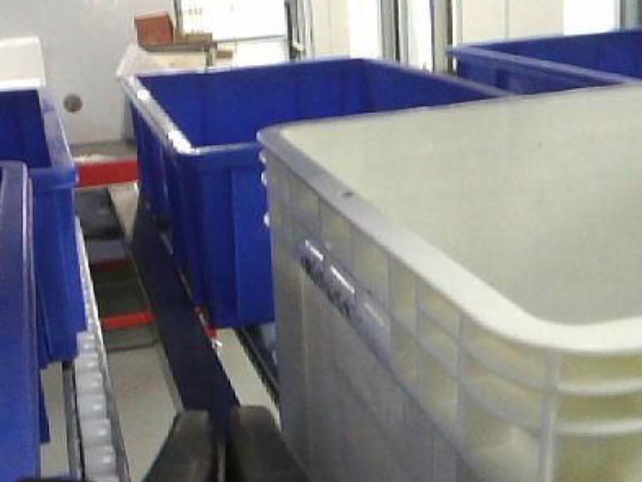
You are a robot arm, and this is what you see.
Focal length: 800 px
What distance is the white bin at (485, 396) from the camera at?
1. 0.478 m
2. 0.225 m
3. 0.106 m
2.
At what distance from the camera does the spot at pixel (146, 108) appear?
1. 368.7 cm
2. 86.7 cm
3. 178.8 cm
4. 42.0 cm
2.
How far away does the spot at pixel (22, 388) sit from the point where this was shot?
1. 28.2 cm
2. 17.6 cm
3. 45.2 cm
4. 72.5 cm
1.
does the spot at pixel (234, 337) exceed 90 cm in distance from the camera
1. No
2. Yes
1.
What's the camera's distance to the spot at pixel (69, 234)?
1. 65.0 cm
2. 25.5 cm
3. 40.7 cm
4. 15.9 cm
1.
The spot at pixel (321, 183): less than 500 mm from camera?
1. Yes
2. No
1.
